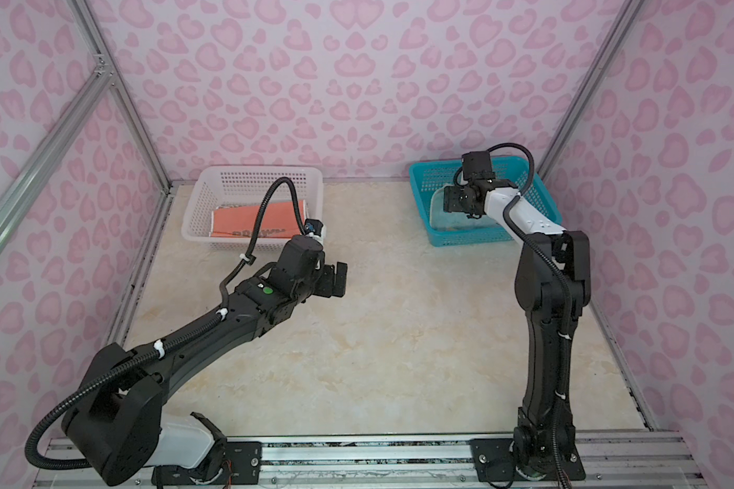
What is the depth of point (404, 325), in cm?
92.8
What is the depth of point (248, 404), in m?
0.822
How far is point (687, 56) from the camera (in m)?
0.759
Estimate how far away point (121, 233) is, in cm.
104.5
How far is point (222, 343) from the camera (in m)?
0.519
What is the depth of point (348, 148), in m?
1.178
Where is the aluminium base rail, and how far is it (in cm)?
(616, 469), 74.3 cm
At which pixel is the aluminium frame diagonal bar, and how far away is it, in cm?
(99, 77), 90.4 cm
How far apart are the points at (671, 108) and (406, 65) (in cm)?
56.0
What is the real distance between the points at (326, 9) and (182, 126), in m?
0.513
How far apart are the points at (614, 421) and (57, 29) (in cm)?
139.3
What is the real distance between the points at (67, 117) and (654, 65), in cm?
123.1
